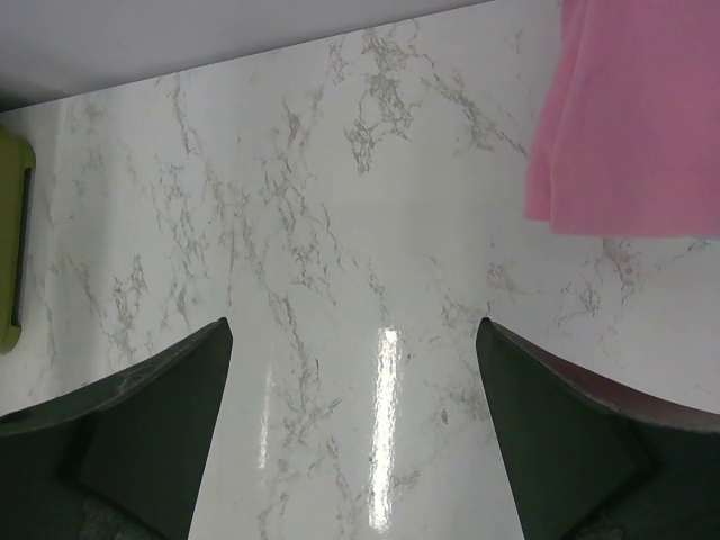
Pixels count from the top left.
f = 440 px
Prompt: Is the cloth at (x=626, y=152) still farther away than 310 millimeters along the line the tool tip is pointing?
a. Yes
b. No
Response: b

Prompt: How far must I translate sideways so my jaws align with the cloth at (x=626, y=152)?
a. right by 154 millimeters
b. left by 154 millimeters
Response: a

